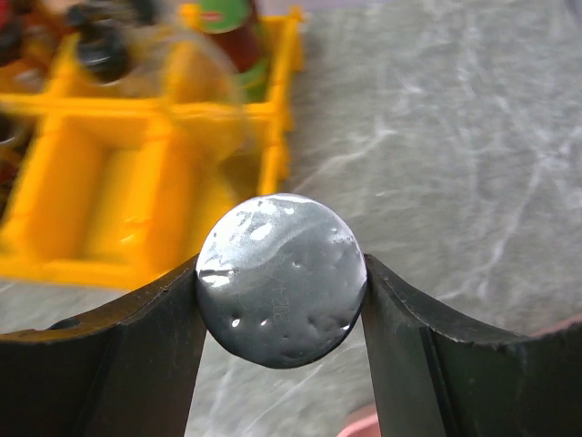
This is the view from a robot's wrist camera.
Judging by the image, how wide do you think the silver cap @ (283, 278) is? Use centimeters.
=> 5.6 cm
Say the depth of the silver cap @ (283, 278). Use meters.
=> 0.114 m
